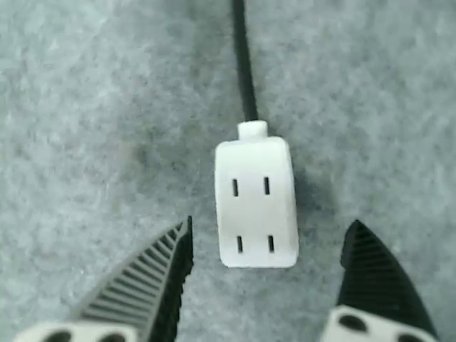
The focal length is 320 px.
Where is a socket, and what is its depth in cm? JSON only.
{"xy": [255, 203], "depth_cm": 11.4}
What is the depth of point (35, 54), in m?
0.16
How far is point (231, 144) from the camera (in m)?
0.12
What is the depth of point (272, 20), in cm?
13.0
